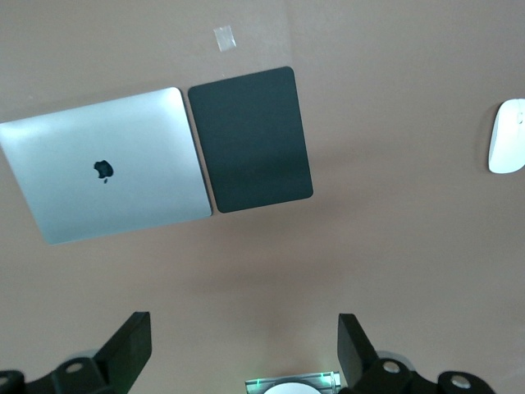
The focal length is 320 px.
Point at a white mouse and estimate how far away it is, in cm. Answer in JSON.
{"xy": [507, 143], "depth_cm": 48.9}
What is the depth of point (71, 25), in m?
0.451
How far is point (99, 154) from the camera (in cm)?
50.1
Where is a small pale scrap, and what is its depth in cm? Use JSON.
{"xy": [223, 33], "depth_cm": 45.0}
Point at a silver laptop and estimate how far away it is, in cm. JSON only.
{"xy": [110, 167], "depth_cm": 50.8}
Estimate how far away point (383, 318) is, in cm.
60.6
